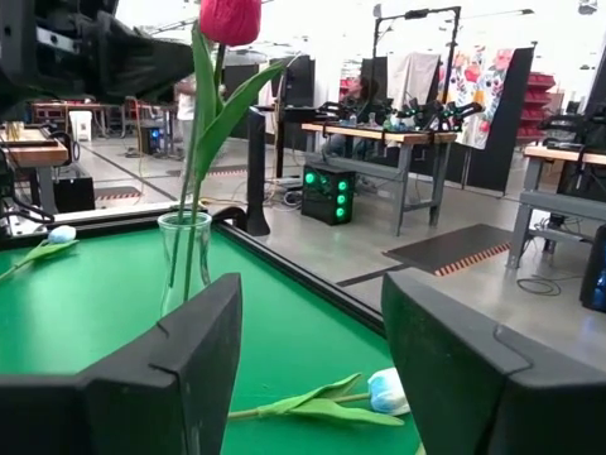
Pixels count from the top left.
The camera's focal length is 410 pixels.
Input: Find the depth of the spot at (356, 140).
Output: 385cm
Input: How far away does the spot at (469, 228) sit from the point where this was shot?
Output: 383cm
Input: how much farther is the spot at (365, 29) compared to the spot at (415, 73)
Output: 66cm
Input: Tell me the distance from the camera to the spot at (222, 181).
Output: 486cm
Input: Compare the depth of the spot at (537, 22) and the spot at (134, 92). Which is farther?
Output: the spot at (537, 22)
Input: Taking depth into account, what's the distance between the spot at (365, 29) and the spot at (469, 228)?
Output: 268cm
